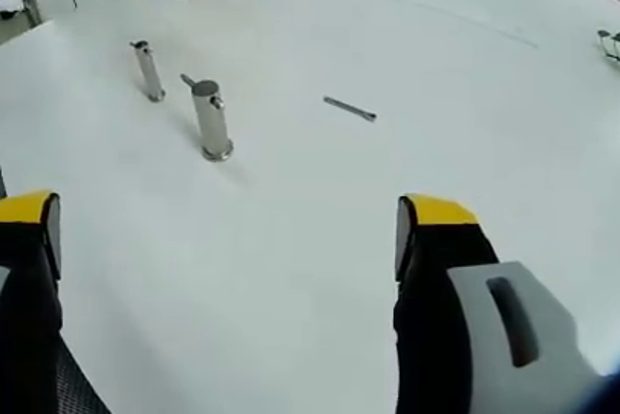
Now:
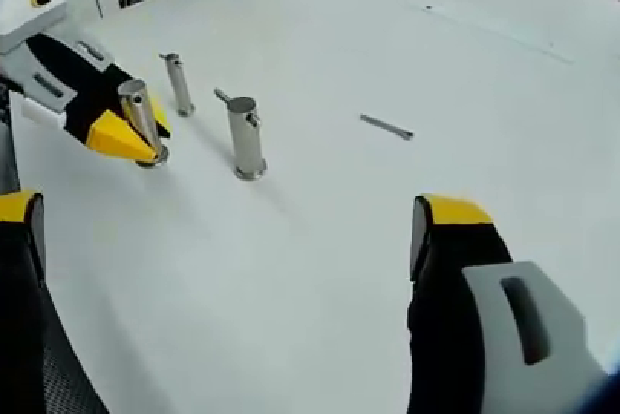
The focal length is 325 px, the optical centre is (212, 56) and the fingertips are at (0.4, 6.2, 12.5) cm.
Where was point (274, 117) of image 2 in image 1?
[241, 100]
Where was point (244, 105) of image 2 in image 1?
[207, 88]
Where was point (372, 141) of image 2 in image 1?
[336, 123]
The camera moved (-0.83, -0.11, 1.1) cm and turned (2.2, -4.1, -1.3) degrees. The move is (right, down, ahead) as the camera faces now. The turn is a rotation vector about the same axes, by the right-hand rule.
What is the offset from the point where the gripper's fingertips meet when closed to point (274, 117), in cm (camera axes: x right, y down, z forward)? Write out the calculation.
In image 1: (241, 100)
Lens distortion: too large to triangulate
Depth ≈ 29.2 cm
Right of the camera ≈ 5.7 cm
Down from the camera ≈ 5.6 cm
From the fingertips = (right, down, depth) - fingertips = (5.7, 5.6, 29.2) - (0.4, 6.2, 12.5) = (5.3, -0.6, 16.7) cm
Between the fingers? no
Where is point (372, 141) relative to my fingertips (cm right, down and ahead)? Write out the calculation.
In image 1: (336, 123)
Lens distortion: too large to triangulate
Depth ≈ 23.9 cm
Right of the camera ≈ 13.1 cm
Down from the camera ≈ 7.0 cm
From the fingertips = (right, down, depth) - fingertips = (13.1, 7.0, 23.9) - (0.4, 6.2, 12.5) = (12.7, 0.8, 11.4) cm
Between the fingers? no
